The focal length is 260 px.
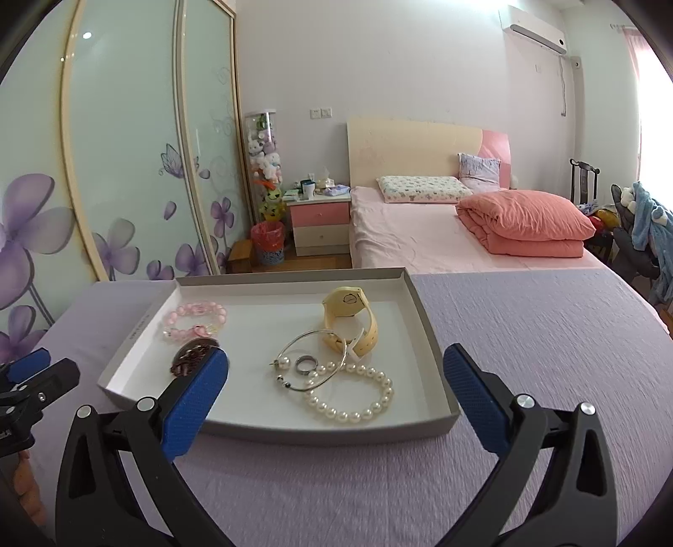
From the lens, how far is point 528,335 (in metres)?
0.236

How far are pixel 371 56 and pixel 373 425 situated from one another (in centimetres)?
232.0

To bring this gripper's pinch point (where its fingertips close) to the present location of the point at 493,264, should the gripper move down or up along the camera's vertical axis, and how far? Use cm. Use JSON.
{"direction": "up", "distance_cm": 7.2}

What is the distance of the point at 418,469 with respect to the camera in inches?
5.50

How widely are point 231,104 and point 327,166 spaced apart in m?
0.979

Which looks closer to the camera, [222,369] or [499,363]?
[222,369]

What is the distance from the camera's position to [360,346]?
0.735 ft

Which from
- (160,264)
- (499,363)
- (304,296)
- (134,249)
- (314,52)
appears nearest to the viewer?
(499,363)

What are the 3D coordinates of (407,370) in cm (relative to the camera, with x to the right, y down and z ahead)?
(6.5, 8.9, 22.1)

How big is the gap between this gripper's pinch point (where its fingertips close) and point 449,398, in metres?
0.109

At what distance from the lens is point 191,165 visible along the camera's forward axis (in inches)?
47.07

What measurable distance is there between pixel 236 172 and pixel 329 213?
845 millimetres

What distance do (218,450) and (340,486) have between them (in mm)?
99

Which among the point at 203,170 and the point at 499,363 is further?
the point at 203,170

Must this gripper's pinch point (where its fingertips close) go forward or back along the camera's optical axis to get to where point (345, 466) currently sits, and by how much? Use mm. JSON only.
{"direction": "forward", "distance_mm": 19}

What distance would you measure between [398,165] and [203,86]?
5.211 feet

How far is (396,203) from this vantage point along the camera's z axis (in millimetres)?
1631

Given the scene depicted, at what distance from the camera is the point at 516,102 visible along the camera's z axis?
1.576 metres

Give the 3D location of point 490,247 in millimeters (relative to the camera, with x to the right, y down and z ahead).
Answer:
(718, -121, 1049)

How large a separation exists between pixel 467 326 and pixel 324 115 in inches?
80.88

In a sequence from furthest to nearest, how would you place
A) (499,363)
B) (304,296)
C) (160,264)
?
(160,264), (304,296), (499,363)

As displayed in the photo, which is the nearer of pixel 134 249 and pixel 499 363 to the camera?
pixel 499 363

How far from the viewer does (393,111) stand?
1.772 metres

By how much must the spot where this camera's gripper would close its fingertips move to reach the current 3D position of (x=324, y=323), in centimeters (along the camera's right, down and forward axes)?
(-1.4, 1.9, 15.5)

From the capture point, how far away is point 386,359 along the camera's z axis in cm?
23.4

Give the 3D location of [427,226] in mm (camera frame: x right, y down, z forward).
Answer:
(488, -250, 1318)

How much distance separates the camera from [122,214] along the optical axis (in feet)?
2.494
